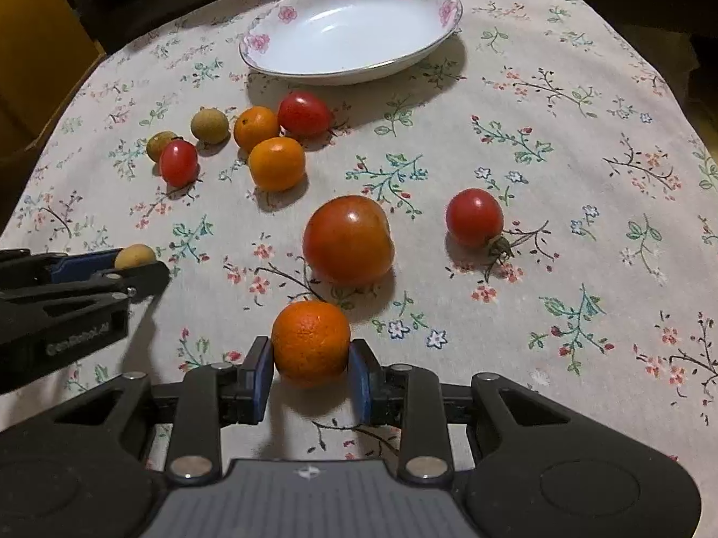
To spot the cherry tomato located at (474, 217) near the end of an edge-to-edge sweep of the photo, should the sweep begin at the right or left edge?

Left.

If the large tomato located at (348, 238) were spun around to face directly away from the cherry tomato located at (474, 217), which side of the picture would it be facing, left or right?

Left.

